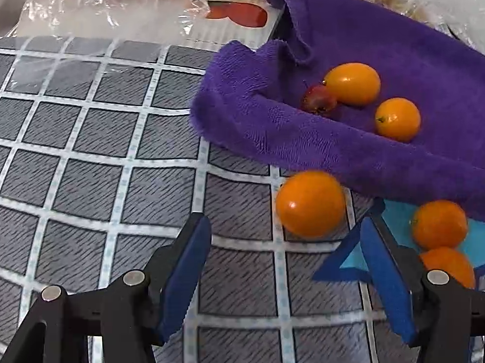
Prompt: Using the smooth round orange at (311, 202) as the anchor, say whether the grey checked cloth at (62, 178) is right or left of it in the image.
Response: Left

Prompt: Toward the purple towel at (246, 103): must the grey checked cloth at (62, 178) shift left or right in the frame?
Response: Right

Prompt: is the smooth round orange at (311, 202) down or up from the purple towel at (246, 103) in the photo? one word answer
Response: Down

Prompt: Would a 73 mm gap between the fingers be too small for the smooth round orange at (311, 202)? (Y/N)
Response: N

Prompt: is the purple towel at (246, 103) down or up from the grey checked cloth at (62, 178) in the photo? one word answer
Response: Up

